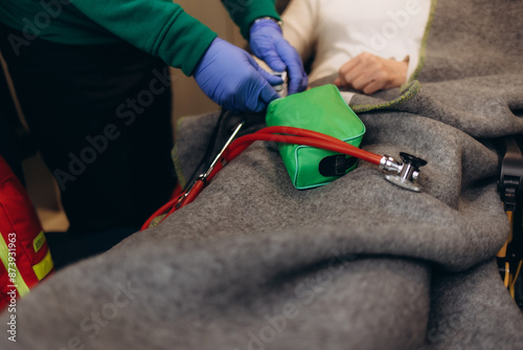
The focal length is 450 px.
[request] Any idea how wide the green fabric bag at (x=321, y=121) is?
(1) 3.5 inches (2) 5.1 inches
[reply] 2
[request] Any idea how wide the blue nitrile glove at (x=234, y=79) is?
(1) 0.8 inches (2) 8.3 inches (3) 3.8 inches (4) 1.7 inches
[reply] 3
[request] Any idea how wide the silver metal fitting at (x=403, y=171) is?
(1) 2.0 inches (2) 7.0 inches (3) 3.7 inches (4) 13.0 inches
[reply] 1
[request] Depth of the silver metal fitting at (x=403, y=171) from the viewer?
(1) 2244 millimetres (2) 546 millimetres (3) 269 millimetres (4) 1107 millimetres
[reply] 2
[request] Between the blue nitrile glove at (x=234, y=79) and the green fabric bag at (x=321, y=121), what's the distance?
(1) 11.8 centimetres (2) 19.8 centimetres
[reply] 2
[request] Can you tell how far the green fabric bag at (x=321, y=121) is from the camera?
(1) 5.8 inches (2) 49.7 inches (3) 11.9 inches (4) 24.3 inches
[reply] 4
